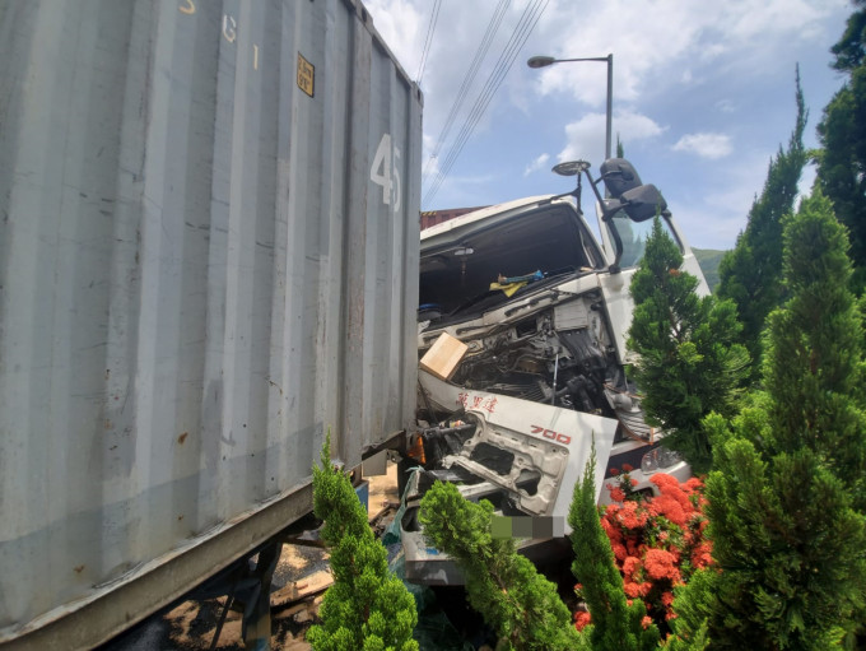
**Question:** Is the shattered windshield farther from the camera than the crushed truck cab, or is it the other way around?
**Answer:** the shattered windshield

**Question:** Is pixel (7, 472) farther from the camera than the flower cluster, or is it the other way around?
**Answer:** the flower cluster

**Question:** How far away from the viewer does pixel (19, 251) sit?
**Answer:** 111.5 cm

**Question:** Quick one: depth of pixel (32, 43)?
**Answer:** 112.4 cm

**Question:** Estimate depth: pixel (43, 194).
**Answer:** 114.0 cm

